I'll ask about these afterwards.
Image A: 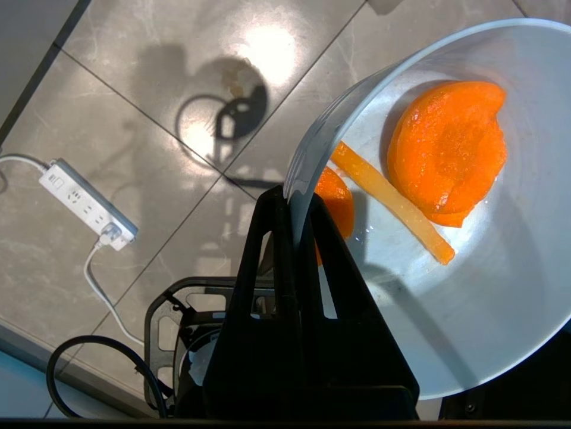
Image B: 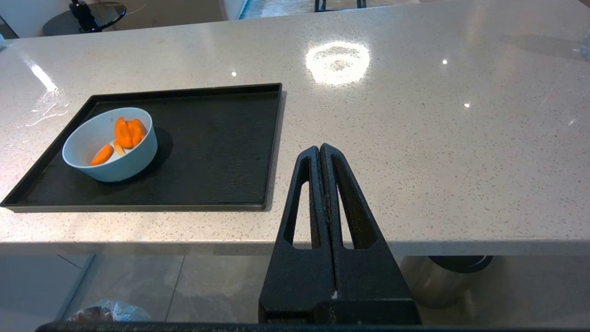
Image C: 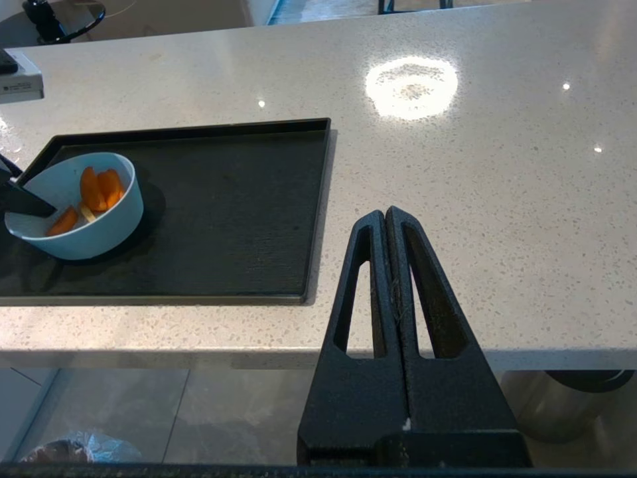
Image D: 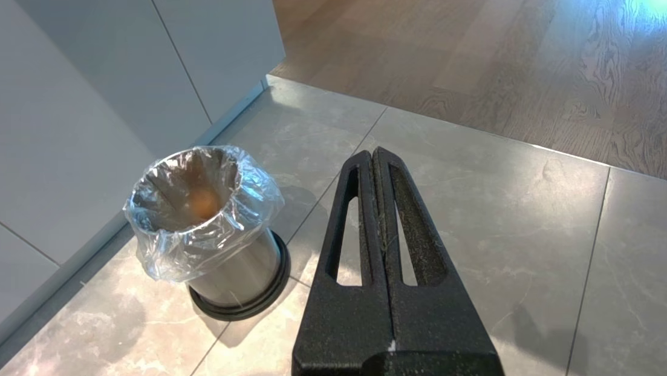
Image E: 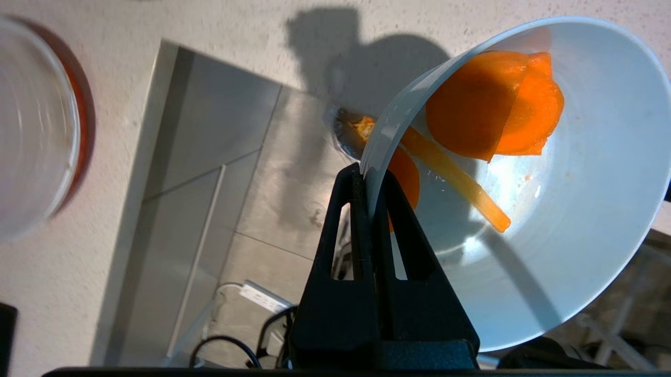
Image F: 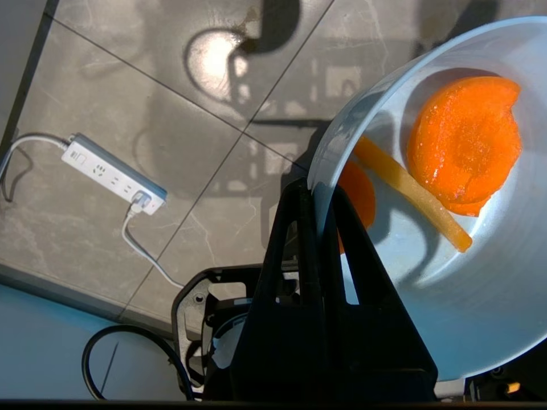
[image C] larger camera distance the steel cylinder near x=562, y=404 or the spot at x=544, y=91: steel cylinder near x=562, y=404
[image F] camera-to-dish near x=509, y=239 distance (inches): 6.0
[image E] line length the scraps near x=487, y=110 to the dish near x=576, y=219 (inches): 3.0
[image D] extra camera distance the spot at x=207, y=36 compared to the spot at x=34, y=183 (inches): 7.8
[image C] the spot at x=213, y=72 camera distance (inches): 25.6
